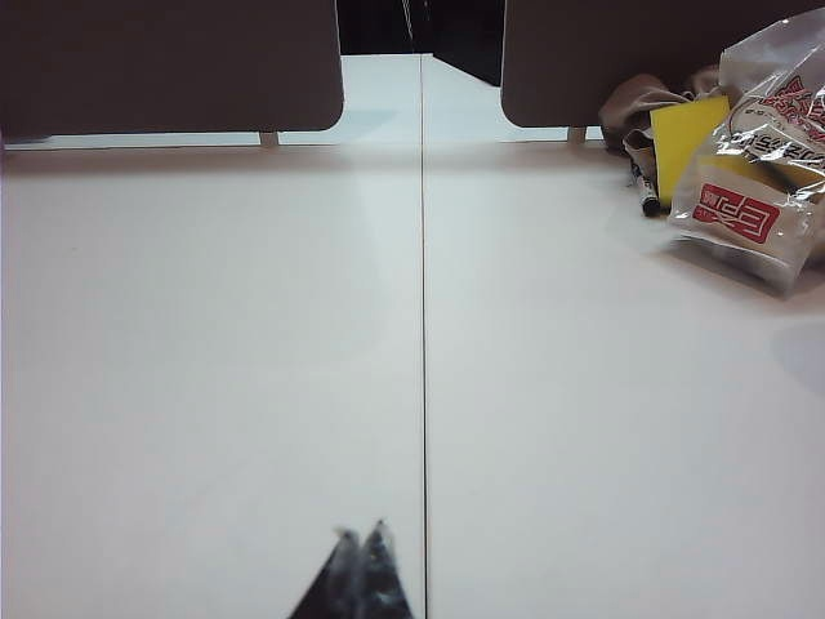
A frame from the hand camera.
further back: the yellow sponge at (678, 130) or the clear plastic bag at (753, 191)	the yellow sponge
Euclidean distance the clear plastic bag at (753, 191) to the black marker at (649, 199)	13.0 centimetres
